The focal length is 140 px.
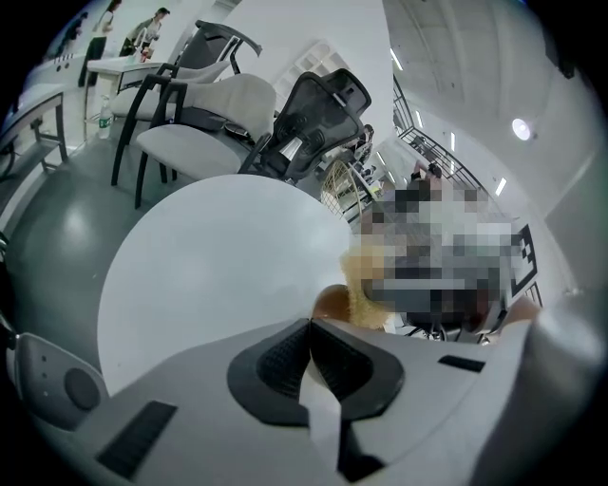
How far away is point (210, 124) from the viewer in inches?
44.23

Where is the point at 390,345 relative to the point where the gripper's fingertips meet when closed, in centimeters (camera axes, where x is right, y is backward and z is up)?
(3.5, 5.2, 0.2)

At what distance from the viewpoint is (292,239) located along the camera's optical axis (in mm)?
222

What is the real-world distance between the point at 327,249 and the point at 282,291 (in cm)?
14.1

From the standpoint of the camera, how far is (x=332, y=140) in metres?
0.861

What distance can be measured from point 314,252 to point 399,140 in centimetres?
610.6

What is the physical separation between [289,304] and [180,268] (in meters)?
0.121

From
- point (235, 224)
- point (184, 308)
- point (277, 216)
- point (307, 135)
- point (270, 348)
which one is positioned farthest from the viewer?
point (307, 135)

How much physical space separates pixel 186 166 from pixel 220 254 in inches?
19.76

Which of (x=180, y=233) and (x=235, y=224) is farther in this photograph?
(x=235, y=224)

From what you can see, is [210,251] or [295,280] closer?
[210,251]

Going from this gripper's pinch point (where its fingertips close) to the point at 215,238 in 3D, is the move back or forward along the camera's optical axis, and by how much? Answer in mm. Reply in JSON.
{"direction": "forward", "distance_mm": 26}

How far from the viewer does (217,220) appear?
0.477ft

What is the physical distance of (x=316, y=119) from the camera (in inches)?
29.82

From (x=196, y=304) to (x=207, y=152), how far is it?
2.223ft

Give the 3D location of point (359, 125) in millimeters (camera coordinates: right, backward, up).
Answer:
(338, -723, 760)

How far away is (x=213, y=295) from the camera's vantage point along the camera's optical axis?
111 mm

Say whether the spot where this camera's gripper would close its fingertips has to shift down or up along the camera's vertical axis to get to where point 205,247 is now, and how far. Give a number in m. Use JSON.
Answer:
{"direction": "up", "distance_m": 0.051}

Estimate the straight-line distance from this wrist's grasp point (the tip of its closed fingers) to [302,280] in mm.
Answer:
89

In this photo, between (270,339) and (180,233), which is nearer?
(270,339)

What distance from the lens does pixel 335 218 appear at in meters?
0.374

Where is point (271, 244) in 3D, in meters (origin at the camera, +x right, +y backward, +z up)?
(-0.047, -0.189, 0.001)

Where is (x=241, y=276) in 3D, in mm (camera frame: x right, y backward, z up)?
(-67, -139, -33)

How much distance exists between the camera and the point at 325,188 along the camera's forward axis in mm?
1080

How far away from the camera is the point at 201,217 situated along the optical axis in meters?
0.134

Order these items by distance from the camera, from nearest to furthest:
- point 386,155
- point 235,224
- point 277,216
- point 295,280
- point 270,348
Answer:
point 270,348 < point 235,224 < point 295,280 < point 277,216 < point 386,155

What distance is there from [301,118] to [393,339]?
1152 mm
